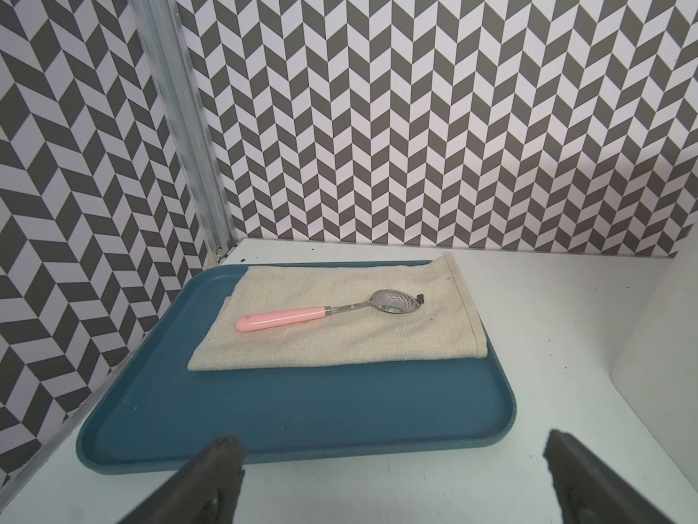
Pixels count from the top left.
[INFO] fingertips to the beige cloth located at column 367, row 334 along approach axis: 17.2 centimeters
[INFO] fingertip distance (the blue tray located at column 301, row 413): 17.2 centimeters
[INFO] sideways alignment to the beige cloth: left by 1.0 centimeters
